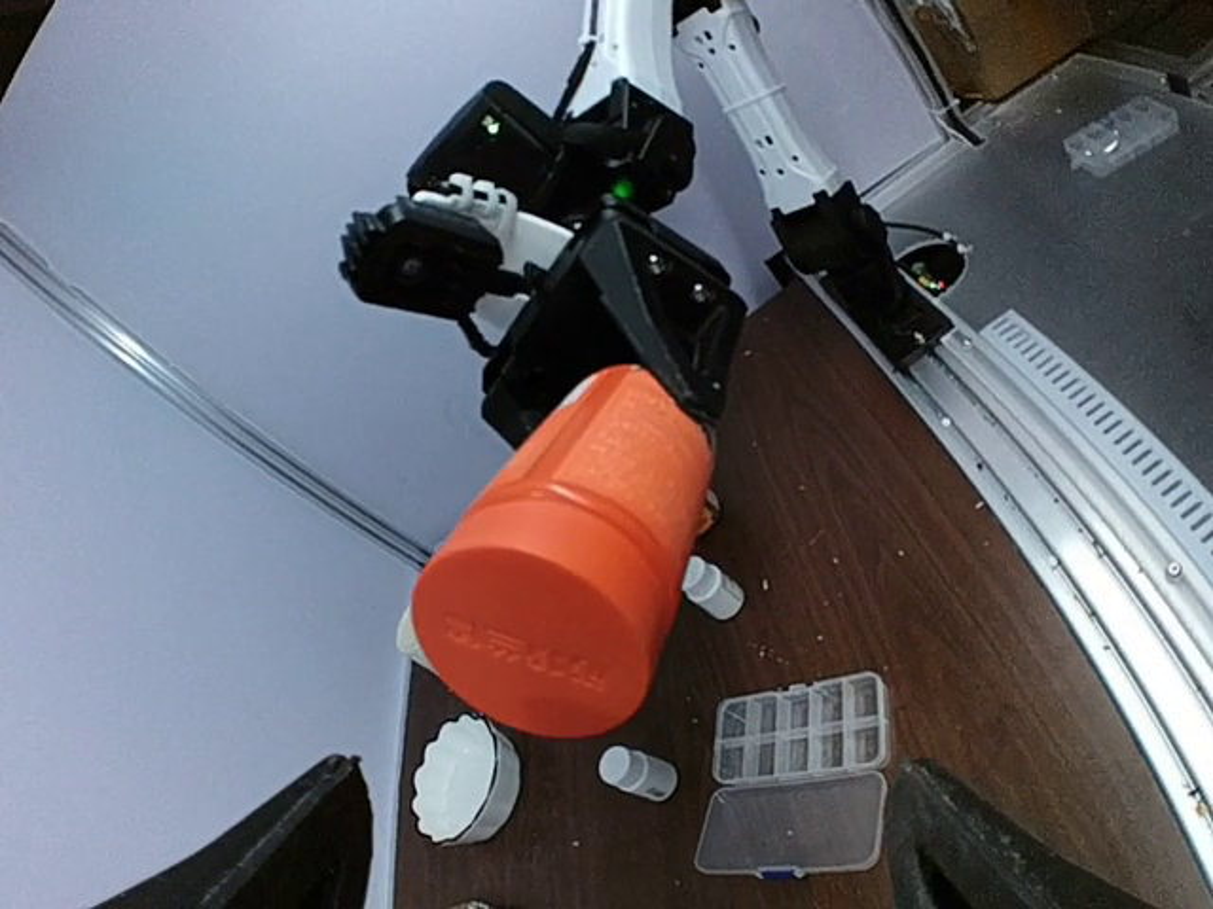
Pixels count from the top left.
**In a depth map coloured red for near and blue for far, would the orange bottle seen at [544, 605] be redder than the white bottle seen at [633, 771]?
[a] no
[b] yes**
b

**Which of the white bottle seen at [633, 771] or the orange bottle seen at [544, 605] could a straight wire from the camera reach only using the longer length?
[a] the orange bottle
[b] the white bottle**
b

